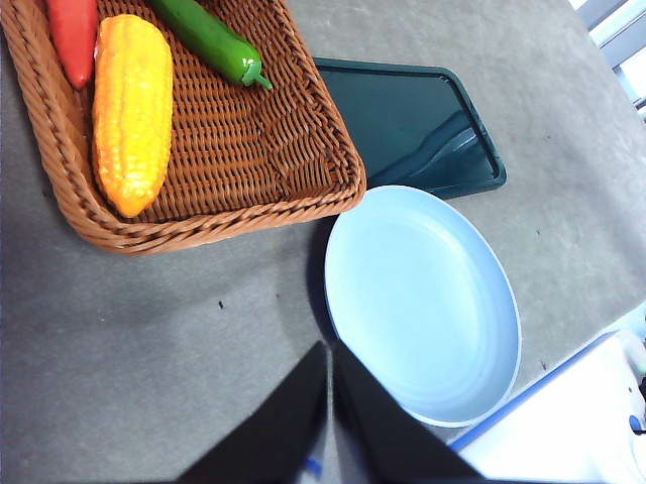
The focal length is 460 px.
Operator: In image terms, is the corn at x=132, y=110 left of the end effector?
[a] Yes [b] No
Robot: [a]
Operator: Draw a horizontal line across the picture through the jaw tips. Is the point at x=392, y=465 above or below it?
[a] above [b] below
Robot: [b]
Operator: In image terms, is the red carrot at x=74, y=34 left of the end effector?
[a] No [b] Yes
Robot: [b]
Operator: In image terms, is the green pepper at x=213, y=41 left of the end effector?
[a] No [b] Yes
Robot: [b]
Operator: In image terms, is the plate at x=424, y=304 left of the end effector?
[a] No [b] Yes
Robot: [a]
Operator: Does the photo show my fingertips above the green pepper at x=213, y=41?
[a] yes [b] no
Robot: [b]
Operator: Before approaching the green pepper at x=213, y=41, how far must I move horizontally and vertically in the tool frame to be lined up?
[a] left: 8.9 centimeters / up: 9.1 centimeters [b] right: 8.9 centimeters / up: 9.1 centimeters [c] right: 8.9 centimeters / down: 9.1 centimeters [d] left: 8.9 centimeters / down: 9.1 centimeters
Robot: [a]
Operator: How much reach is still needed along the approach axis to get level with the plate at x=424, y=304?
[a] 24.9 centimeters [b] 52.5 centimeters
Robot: [a]
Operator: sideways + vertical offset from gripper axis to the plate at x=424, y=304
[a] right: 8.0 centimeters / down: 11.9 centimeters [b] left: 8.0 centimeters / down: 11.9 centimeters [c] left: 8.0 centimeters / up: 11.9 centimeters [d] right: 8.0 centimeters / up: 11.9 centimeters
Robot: [a]
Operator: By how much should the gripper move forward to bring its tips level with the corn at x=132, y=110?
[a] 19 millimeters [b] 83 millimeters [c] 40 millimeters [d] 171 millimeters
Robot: [d]
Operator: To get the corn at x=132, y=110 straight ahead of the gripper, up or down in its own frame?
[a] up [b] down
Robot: [a]
